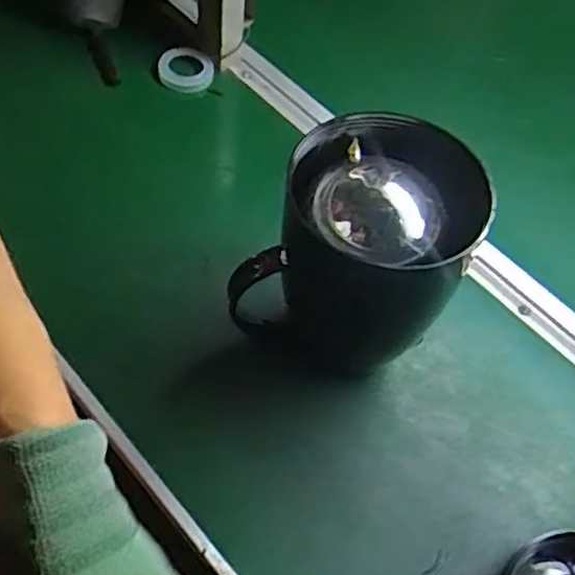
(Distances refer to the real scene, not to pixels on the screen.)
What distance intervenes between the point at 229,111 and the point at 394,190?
0.346 m

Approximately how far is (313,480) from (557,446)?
0.655 feet

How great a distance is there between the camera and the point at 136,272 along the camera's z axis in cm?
62.8

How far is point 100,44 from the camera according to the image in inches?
30.29

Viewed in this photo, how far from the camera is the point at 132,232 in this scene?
69.3cm

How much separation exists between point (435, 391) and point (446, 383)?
0.045 feet

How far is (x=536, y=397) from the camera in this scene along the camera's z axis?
1.928 ft

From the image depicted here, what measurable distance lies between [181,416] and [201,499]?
6.5cm

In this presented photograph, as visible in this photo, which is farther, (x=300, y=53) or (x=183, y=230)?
(x=300, y=53)

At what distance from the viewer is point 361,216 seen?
18.60 inches

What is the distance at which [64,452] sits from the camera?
25.6cm

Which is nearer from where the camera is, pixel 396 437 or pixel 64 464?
pixel 64 464

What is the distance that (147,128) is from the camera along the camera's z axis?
0.764m

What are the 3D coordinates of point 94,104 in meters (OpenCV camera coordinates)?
(-0.207, -0.197, 0.770)

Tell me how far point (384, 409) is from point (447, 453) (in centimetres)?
5.9

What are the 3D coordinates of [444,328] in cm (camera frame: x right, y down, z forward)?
(13.5, 3.6, 61.3)

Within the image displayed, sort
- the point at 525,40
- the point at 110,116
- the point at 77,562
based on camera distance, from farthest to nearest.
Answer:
the point at 525,40, the point at 110,116, the point at 77,562

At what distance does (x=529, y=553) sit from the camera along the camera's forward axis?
0.503 meters

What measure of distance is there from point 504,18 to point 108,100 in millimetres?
652

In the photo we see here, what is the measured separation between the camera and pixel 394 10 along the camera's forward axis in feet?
3.996

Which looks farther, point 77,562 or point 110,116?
point 110,116

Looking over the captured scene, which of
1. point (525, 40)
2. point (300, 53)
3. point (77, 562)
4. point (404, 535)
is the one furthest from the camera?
point (300, 53)

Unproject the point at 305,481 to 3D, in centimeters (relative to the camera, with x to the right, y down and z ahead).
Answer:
(1.4, 14.3, 52.6)
